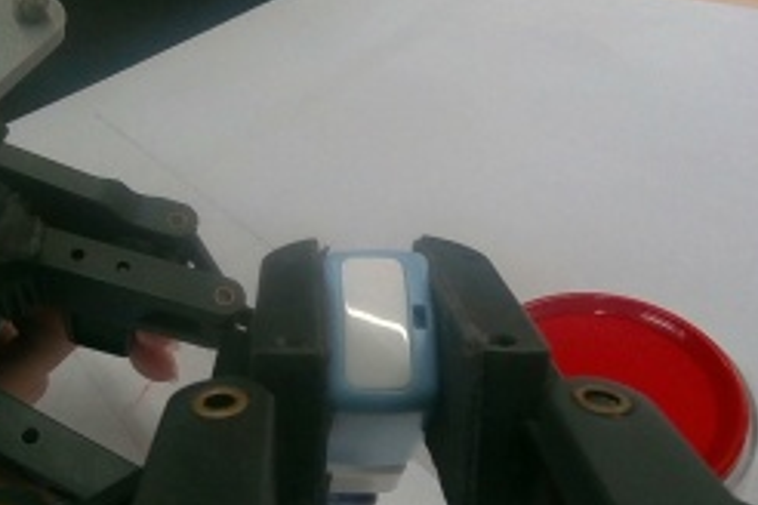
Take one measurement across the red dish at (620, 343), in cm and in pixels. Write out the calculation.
Physical size ≈ 6.7 cm
Edges: (547, 295), (752, 431)
Size in pixels = √((752 − 547)² + (431 − 295)²) = 246 px
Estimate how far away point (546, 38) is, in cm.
38.8
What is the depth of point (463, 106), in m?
0.351
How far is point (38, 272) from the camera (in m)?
0.144
